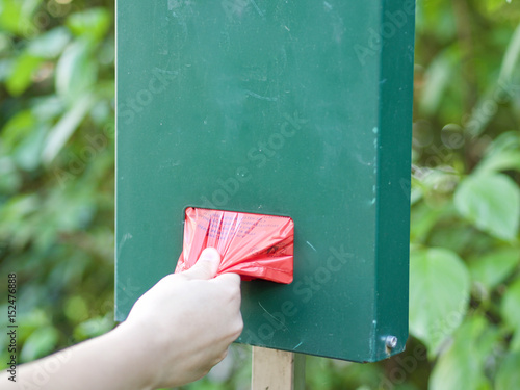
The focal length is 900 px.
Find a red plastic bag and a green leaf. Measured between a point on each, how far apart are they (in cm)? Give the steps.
Red plastic bag: pixel (240, 242), depth ~ 89.2 cm
Green leaf: pixel (437, 295), depth ~ 113.9 cm
Gap across the image ~ 25.7 cm
Depth gap = 113.9 - 89.2 = 24.7 cm
Total distance = sqrt(gap across the image**2 + depth gap**2) = sqrt(25.7**2 + 24.7**2) = 35.6 cm
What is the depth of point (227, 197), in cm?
92.7
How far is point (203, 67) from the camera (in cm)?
93.6
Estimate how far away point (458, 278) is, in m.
1.150
